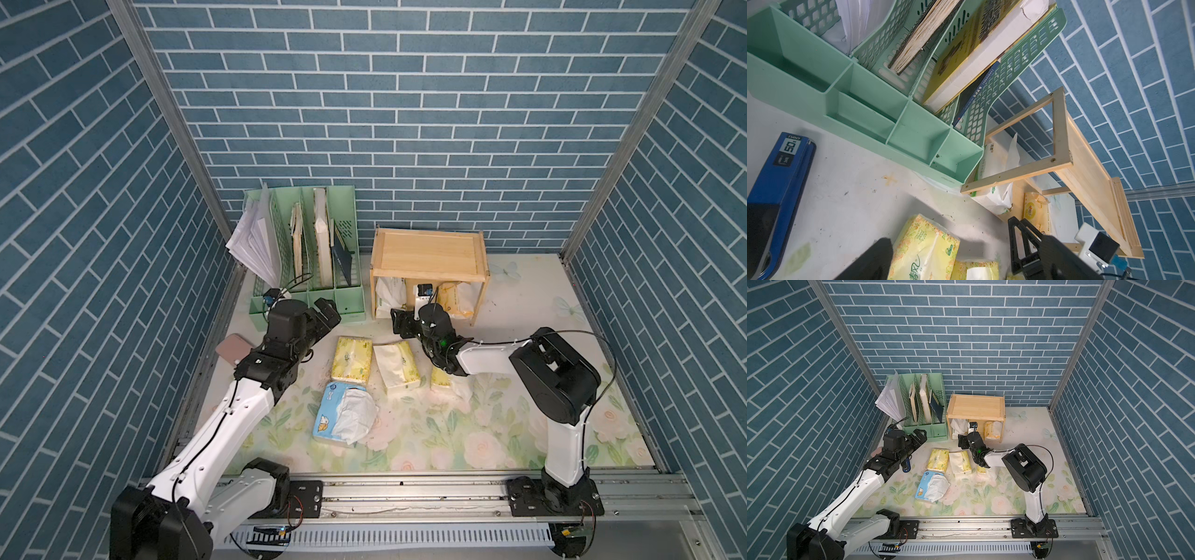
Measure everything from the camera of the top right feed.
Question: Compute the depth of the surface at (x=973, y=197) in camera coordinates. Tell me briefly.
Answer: The distance between the lens and the surface at (x=973, y=197) is 13.3 in.

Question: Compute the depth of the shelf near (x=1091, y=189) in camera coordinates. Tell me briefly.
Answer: The distance between the lens and the shelf near (x=1091, y=189) is 10.9 in.

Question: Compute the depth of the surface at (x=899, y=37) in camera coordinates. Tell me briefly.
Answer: The distance between the lens and the surface at (x=899, y=37) is 15.0 in.

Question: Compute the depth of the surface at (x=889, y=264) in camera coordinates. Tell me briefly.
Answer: The distance between the lens and the surface at (x=889, y=264) is 3.4 in.

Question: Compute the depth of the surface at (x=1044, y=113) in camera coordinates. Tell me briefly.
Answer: The distance between the lens and the surface at (x=1044, y=113) is 20.3 in.

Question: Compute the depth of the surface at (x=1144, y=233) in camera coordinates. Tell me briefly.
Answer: The distance between the lens and the surface at (x=1144, y=233) is 23.3 in.

